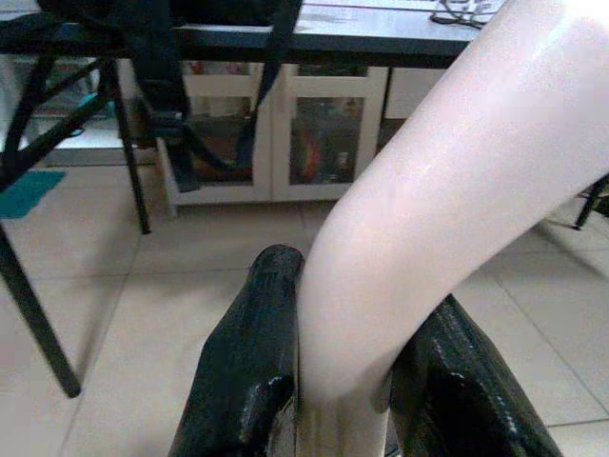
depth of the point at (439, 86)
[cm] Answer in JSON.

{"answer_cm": 6.2}

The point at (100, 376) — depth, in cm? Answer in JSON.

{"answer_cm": 80.1}

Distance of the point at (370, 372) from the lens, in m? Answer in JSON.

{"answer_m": 0.067}

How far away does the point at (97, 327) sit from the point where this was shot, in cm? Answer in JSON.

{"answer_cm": 89.4}

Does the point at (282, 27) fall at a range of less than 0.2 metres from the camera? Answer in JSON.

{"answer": false}

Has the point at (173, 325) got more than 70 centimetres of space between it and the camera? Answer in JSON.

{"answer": true}

